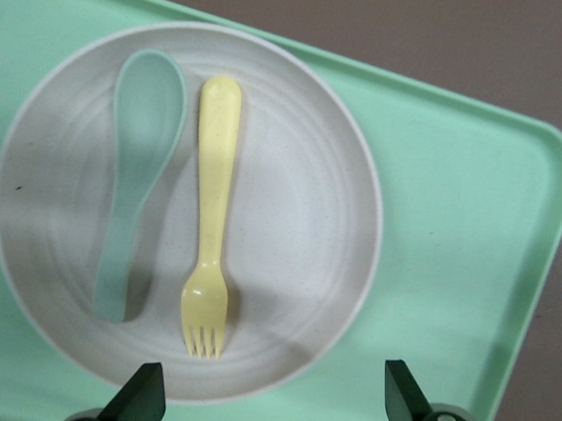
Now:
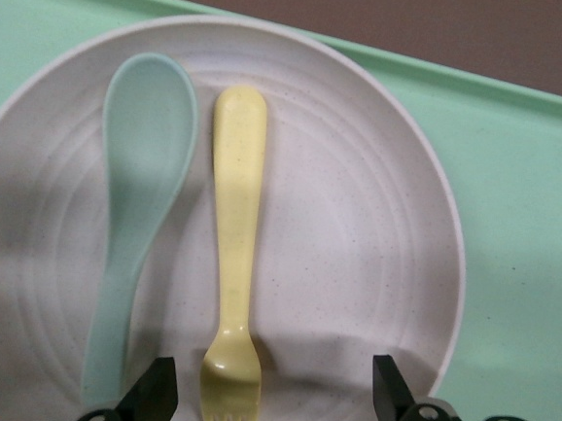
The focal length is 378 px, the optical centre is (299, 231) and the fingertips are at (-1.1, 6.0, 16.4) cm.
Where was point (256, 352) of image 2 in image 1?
[224, 282]
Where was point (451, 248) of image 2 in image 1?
[373, 213]
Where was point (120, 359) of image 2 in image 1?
[121, 286]
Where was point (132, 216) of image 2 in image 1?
[134, 174]
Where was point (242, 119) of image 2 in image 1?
[221, 103]
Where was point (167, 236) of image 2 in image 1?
[161, 191]
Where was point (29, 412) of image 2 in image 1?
[54, 315]
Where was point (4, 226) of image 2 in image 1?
[36, 175]
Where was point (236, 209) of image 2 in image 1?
[214, 173]
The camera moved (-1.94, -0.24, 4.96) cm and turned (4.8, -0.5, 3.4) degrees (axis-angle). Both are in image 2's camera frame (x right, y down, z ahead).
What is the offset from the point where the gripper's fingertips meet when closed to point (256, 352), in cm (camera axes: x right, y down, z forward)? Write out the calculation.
Same point in image 1: (224, 282)
Lens distortion: small
Corrected for the turn = (224, 282) rotated by (-4.8, 0.5, -3.4) degrees = (230, 319)
Parallax in y = 319 - 352 = -33 px
Pixels from centre = 319 - 231 = 88 px
Depth = (focal length × move down - pixels from centre × move ahead) / parallax = (378 × (-0.24) - 88 × 4.96) / (-33) = (-90.72 - 436.48) / (-33) = -527.2 / (-33) = 16.0 cm
Right of the camera = (x - centre x) × depth / focal length = (256 - 299) × 16.0 / 378 = -1.8 cm
Down from the camera = (y - centre y) × depth / focal length = (352 - 231) × 16.0 / 378 = 5.1 cm
Offset = (right, down, depth) - fingertips = (-1.8, 5.1, 16.0) - (-1.1, 6.0, 16.4) = (-0.7, -0.9, -0.4) cm
Would closing now pinch that exact spot? yes
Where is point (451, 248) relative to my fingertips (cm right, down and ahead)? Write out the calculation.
Same point in image 1: (373, 213)
Lens distortion: small
Corrected for the turn = (373, 213) rotated by (-4.8, 0.5, -3.4) degrees = (376, 240)
Parallax in x = 376 - 451 = -75 px
Pixels from centre = 376 - 299 = 77 px
Depth = (focal length × move right - pixels from centre × move ahead) / parallax = (378 × (-1.94) - 77 × 4.96) / (-75) = (-733.32 - 381.92) / (-75) = -1115.24 / (-75) = 14.9 cm
Right of the camera = (x - centre x) × depth / focal length = (451 - 299) × 14.9 / 378 = 6.0 cm
Down from the camera = (y - centre y) × depth / focal length = (248 - 231) × 14.9 / 378 = 0.7 cm
Offset = (right, down, depth) - fingertips = (6.0, 0.7, 14.9) - (-1.1, 6.0, 16.4) = (7.1, -5.3, -1.5) cm
Would closing now pinch that exact spot? no
